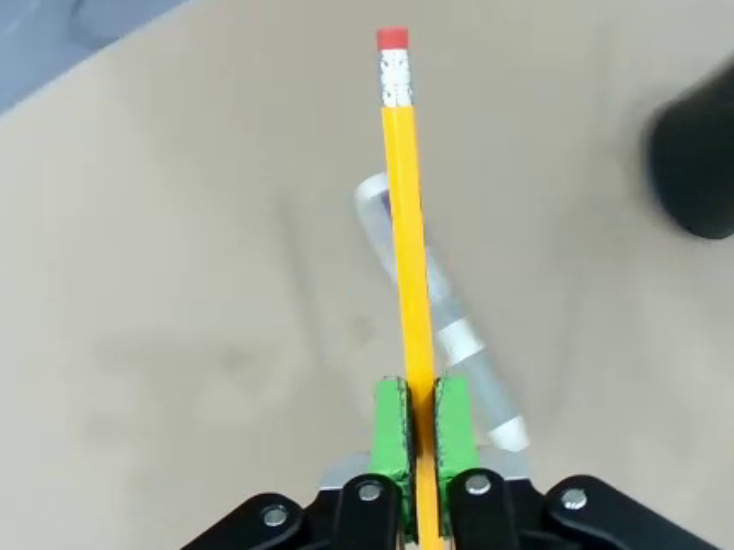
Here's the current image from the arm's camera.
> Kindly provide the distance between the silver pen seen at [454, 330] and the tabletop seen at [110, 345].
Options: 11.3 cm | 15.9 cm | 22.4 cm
15.9 cm
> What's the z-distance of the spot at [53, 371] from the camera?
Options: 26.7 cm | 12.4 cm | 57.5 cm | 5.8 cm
26.7 cm
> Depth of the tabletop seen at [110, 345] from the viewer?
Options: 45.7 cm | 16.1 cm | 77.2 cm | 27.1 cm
27.1 cm
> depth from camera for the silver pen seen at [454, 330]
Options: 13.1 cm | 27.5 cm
27.5 cm
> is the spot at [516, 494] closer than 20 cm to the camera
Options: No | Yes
Yes
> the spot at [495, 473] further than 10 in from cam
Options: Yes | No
No
